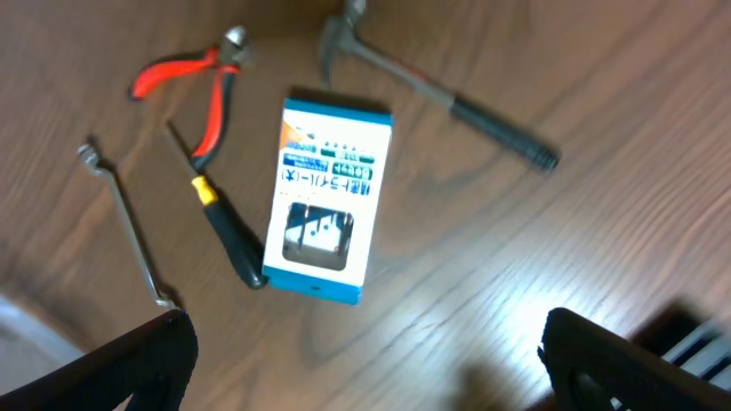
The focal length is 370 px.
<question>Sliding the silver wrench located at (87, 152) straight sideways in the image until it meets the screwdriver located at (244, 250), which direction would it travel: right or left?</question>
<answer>Right.</answer>
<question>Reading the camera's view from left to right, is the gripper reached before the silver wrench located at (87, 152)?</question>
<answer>No.</answer>
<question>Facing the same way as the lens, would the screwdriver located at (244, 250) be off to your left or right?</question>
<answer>Left.</answer>
